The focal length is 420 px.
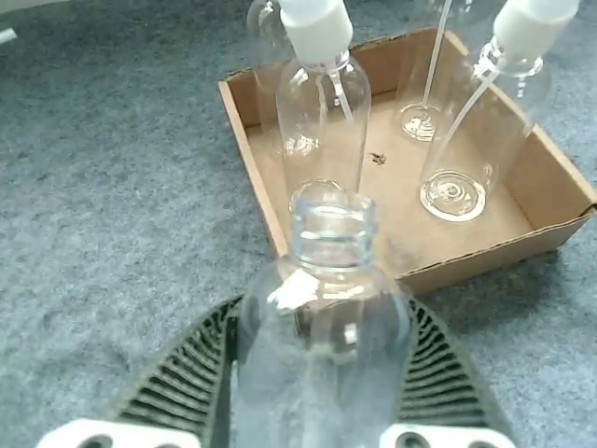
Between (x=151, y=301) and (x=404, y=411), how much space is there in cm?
17.4

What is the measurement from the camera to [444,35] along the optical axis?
0.230m

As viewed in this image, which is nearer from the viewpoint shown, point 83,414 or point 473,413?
point 473,413

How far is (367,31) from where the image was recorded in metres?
0.350

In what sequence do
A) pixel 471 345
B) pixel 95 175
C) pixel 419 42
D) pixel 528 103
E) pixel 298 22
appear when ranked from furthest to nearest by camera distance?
1. pixel 95 175
2. pixel 419 42
3. pixel 471 345
4. pixel 528 103
5. pixel 298 22

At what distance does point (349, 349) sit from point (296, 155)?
116 millimetres

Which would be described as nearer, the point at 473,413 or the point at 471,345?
the point at 473,413

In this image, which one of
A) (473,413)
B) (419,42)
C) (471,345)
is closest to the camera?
(473,413)

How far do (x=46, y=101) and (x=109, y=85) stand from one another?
47 mm

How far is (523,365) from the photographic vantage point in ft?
0.667

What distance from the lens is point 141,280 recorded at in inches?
9.14

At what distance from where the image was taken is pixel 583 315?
21.6 centimetres

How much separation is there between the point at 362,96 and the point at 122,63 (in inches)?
9.54

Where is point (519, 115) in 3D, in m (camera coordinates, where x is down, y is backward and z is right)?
(-0.047, -0.182, 0.090)

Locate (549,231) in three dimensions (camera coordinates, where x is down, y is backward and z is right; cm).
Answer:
(0.3, -20.1, 11.5)

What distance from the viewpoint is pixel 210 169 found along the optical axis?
0.274 meters

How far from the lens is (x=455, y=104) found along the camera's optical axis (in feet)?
0.631

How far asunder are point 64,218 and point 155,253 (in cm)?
6.5

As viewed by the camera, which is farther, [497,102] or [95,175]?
[95,175]

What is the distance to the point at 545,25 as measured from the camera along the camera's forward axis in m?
0.144

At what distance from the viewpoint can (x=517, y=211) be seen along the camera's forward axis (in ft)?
0.818

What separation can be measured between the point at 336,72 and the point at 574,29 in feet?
0.970

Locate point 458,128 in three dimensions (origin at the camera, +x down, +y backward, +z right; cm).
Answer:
(-4.5, -20.0, 7.1)
